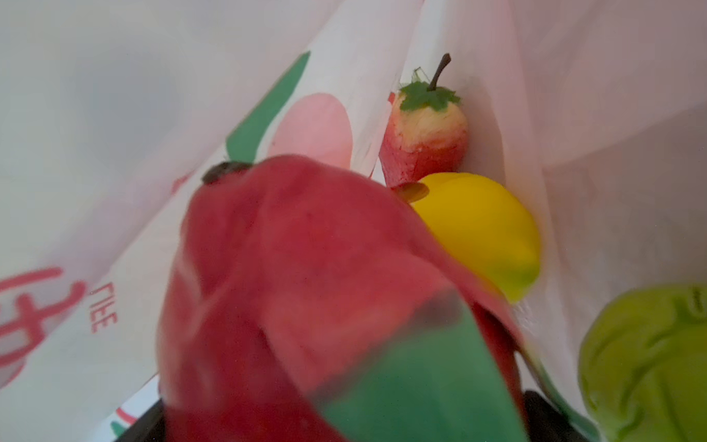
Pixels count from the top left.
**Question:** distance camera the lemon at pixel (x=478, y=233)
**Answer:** About 6.2 in.

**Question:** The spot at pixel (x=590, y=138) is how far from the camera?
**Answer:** About 5.8 in.

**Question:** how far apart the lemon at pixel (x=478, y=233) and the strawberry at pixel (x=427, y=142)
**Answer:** About 2.3 in.

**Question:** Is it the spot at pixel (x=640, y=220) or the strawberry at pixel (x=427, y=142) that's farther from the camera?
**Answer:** The strawberry at pixel (x=427, y=142).

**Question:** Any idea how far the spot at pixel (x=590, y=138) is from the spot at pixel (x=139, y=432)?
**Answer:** About 7.1 in.

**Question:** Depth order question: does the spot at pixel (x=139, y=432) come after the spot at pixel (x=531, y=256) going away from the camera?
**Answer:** No.

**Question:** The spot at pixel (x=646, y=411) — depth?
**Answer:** About 4.0 in.

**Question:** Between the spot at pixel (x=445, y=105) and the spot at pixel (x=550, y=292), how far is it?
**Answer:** About 4.2 in.

